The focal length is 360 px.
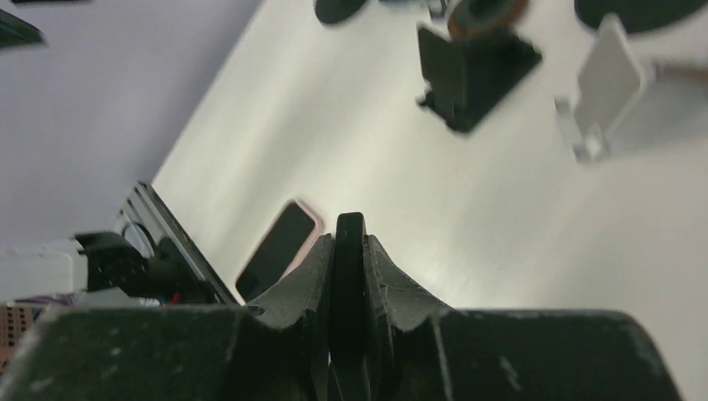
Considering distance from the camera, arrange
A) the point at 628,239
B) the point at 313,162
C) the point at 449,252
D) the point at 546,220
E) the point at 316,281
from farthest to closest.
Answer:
the point at 313,162 → the point at 449,252 → the point at 546,220 → the point at 628,239 → the point at 316,281

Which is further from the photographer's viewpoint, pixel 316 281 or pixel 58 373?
pixel 316 281

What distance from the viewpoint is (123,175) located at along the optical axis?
30.05 inches

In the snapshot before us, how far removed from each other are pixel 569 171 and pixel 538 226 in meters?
0.057

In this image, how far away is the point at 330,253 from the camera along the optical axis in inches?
4.67

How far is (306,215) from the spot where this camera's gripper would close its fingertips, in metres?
0.322

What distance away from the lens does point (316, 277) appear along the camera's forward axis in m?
0.096

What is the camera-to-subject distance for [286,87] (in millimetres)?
597

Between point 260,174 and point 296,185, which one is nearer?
point 296,185

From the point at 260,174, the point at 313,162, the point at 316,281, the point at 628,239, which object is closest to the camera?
the point at 316,281

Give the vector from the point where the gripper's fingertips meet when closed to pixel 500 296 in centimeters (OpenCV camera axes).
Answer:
(13.4, 6.8, 17.2)

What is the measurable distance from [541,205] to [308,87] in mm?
385

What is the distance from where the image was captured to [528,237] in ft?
1.063

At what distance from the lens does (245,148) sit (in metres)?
0.605

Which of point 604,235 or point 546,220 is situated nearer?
point 604,235

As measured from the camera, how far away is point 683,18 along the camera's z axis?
30.9 cm

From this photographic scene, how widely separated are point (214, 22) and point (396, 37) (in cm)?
45.0

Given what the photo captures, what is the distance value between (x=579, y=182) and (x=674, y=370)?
0.151m

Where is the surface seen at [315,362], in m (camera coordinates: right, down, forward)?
(-0.007, 0.031, 0.070)

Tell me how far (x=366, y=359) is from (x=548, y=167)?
0.983 ft

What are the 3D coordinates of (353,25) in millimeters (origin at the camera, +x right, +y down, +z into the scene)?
(2, -271, 553)

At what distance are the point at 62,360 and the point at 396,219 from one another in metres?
0.381

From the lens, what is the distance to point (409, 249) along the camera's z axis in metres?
0.384

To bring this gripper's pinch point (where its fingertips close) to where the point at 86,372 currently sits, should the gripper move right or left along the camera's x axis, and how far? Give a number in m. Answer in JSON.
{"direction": "left", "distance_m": 0.021}

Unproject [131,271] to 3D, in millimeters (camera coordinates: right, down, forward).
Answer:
(-304, 97, 493)

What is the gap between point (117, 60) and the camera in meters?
0.663

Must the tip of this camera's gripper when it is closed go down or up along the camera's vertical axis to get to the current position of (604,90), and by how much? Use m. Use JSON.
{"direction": "up", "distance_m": 0.100}
